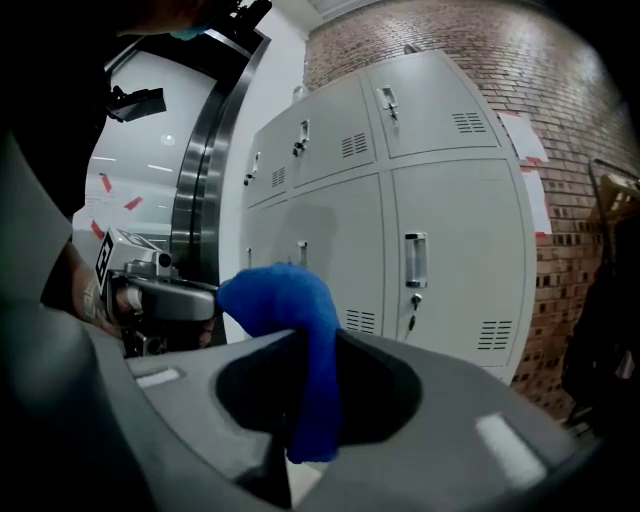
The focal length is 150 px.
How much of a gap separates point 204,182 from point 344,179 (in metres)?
0.573

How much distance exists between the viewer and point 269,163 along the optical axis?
0.527 meters

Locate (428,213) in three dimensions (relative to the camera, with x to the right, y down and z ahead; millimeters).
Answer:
(208, -82, 253)

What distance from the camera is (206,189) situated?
1.606 ft

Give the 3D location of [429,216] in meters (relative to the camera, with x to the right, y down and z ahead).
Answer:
(0.209, -0.076, 0.252)

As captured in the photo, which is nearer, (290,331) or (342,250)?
(290,331)

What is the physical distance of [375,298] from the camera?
312 millimetres

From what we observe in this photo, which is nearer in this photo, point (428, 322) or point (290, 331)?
point (290, 331)

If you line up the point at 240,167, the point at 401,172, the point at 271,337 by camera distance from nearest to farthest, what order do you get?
1. the point at 271,337
2. the point at 401,172
3. the point at 240,167

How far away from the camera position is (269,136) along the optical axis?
545 millimetres

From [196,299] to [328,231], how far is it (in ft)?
1.016

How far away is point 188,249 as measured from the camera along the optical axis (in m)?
0.552

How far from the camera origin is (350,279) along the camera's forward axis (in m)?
0.344

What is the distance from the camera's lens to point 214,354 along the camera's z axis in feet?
0.152

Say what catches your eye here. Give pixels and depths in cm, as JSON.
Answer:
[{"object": "cloth", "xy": [319, 345], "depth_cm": 9.6}, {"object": "doors", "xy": [450, 251], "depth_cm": 23.2}]

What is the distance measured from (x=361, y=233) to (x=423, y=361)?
30.0cm

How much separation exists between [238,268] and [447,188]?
75.4 centimetres

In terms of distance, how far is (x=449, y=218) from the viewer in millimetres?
231
